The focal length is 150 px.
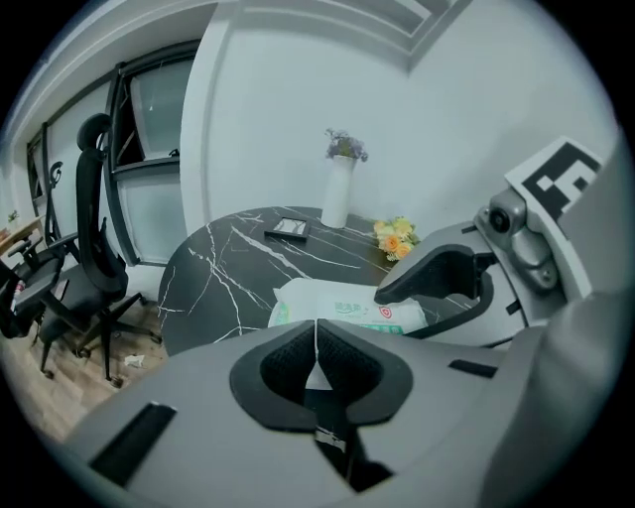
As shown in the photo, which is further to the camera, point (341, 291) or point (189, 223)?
point (189, 223)

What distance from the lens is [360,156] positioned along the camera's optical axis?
0.429 metres

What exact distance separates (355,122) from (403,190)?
0.414 metres

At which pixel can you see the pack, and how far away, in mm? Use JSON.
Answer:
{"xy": [342, 310], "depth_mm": 150}

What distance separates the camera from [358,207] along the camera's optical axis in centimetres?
81.9

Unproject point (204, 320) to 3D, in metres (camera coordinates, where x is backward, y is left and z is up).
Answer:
(-0.153, 0.141, -0.090)

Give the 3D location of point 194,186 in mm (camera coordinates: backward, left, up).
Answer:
(-538, 552, 293)

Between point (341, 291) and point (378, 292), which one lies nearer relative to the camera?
point (378, 292)

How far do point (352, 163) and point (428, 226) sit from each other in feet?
1.365

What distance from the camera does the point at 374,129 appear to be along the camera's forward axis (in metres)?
0.615

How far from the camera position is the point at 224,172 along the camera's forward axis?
22.81 inches

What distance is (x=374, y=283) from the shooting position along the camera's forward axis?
282 mm

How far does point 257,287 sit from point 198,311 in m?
0.092

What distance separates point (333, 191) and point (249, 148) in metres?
0.447

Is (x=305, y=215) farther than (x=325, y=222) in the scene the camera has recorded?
Yes

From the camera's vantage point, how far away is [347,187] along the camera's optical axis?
0.472 metres

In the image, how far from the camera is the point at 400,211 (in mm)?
704

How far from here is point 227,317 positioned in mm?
167
